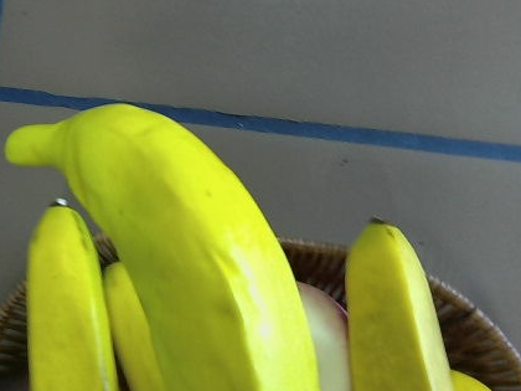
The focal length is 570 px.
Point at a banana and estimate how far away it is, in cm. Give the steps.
Location: (197, 246)
Opposite edges: (139, 295), (263, 216)
Size in pixels = √((263 - 139)² + (295 - 216)²) = 147 px
Physical size ≈ 3.6 cm
Depth = focal length × physical size / size in pixels = 570 × 3.6 / 147 = 14.0 cm
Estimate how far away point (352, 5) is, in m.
0.37
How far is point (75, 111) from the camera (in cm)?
38.0
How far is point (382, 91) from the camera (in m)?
0.36
